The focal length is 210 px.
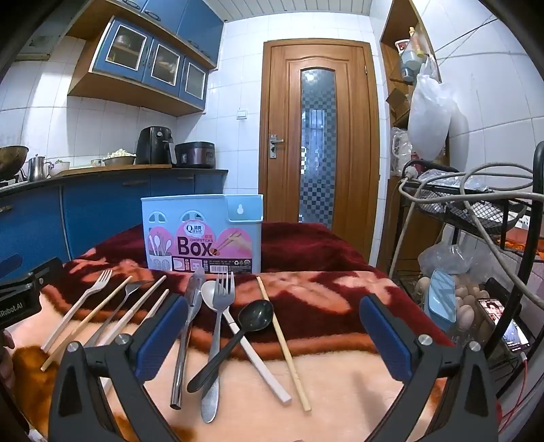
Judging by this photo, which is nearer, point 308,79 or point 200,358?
point 200,358

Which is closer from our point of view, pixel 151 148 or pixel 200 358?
pixel 200 358

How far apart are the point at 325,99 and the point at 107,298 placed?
160.0 centimetres

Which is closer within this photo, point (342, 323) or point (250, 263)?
point (342, 323)

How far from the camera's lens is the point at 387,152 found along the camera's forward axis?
1.212 metres

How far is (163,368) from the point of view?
11.7 cm

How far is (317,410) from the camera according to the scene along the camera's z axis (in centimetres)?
9.3

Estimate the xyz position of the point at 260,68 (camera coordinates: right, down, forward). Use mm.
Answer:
(-93, -1323, 1247)

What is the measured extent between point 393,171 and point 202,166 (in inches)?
49.67

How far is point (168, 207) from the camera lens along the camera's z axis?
0.271m

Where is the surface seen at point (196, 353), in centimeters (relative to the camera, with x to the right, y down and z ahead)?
(-6.0, 9.3, 13.8)

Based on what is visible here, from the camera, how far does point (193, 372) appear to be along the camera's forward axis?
120mm

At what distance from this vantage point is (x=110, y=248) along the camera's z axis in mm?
353

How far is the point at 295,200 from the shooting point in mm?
1483

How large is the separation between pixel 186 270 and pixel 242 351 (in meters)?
0.180

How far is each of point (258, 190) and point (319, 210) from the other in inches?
18.48

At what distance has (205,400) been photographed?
97 millimetres
